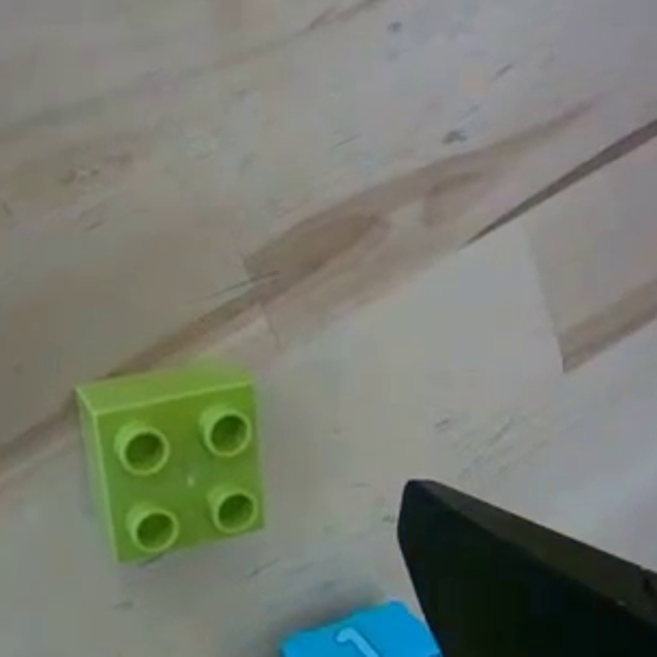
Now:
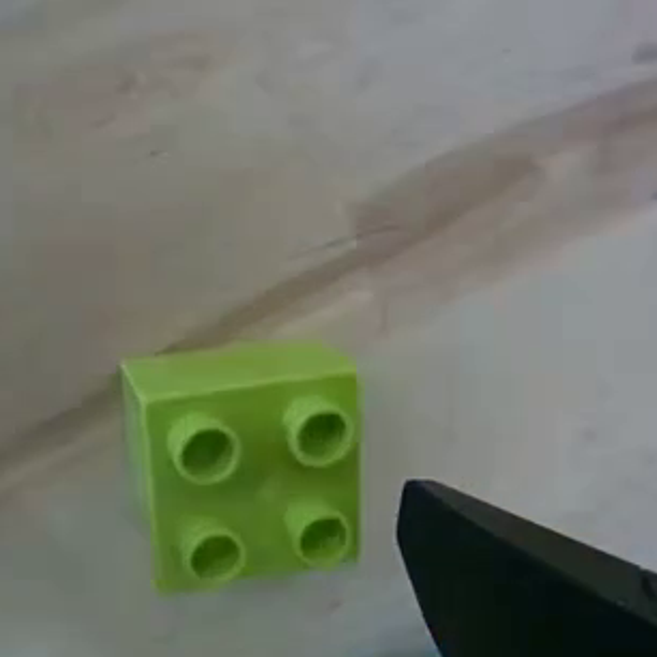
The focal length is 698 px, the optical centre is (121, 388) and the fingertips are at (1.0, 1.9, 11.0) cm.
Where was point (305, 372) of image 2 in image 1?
[216, 386]
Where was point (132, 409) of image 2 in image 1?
[85, 421]
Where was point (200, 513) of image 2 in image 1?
[142, 497]
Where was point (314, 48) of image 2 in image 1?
[208, 143]
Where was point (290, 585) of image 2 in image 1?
[214, 550]
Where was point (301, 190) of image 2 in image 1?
[206, 248]
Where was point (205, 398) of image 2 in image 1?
[141, 409]
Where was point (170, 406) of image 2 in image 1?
[115, 417]
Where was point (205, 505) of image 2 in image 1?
[145, 491]
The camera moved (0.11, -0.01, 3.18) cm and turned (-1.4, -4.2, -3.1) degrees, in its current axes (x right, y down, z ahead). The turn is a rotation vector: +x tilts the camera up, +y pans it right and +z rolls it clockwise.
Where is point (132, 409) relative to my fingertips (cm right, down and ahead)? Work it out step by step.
In image 1: (85, 421)
Lens distortion: small
Without the rotation = (85, 421) rotated by (1.4, 4.2, 3.1) degrees = (135, 403)
Shift in y = 403 − 409 = -6 px, too small to triangulate
Depth by eye ≈ 10.5 cm
Right of the camera = (x − centre x) × depth ÷ focal length = (132 − 121) × 10.5 ÷ 698 = 0.2 cm
Down from the camera = (y − centre y) × depth ÷ focal length = (409 − 388) × 10.5 ÷ 698 = 0.3 cm
Offset = (right, down, depth) − fingertips = (0.2, 0.3, 10.5) − (1.0, 1.9, 11.0) = (-0.8, -1.6, -0.5) cm
Between the fingers? maybe
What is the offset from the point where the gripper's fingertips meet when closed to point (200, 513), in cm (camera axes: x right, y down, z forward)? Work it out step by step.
In image 1: (142, 497)
Lens distortion: small
Without the rotation = (142, 497) rotated by (1.4, 4.2, 3.1) degrees = (188, 482)
Shift in y = 482 − 513 = -31 px
Pixels from centre = 482 − 388 = 94 px
Depth = (focal length × move down − pixels from centre × move ahead) ÷ shift = (698 × (-0.01) − 94 × 3.18) ÷ (-31) = (-6.98 − 298.92) ÷ (-31) = -305.9 ÷ (-31) = 9.9 cm
Right of the camera = (x − centre x) × depth ÷ focal length = (200 − 121) × 9.9 ÷ 698 = 1.1 cm
Down from the camera = (y − centre y) × depth ÷ focal length = (513 − 388) × 9.9 ÷ 698 = 1.8 cm
Offset = (right, down, depth) − fingertips = (1.1, 1.8, 9.9) − (1.0, 1.9, 11.0) = (0.1, -0.1, -1.1) cm
Between the fingers? yes
